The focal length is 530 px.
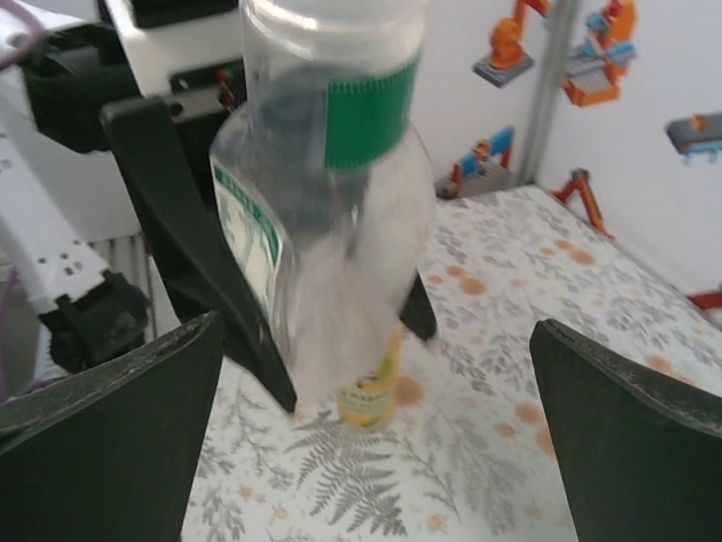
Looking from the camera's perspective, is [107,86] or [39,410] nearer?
[39,410]

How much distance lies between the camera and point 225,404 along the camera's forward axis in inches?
23.21

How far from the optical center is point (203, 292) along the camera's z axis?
0.665 feet

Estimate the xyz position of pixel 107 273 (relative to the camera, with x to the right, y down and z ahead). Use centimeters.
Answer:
(-24.5, 0.2, 51.8)

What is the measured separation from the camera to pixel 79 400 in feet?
0.285

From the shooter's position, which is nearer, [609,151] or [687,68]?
[687,68]

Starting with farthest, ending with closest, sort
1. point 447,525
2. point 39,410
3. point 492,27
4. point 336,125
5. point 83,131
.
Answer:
point 492,27 → point 447,525 → point 83,131 → point 336,125 → point 39,410

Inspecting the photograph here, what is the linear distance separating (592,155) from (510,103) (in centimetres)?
17.8

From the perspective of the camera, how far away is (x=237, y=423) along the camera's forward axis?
57.1 cm

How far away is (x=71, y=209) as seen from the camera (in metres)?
0.786

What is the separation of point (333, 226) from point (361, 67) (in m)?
0.050

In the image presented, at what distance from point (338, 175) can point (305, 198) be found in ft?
0.039

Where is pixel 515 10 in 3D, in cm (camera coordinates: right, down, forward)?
(25.4, -42.9, 84.2)

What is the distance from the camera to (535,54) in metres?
0.908

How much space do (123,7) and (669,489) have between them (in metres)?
0.211

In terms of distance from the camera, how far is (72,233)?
1.645 feet

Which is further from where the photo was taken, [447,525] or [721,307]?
[721,307]

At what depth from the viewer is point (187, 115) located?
204 mm

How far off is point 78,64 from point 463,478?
47.1 centimetres

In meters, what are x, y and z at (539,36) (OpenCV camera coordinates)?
(0.310, -0.407, 0.889)

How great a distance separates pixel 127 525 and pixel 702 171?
0.833 meters

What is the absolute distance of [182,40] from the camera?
195mm

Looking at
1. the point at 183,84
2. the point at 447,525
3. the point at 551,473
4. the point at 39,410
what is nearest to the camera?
the point at 39,410
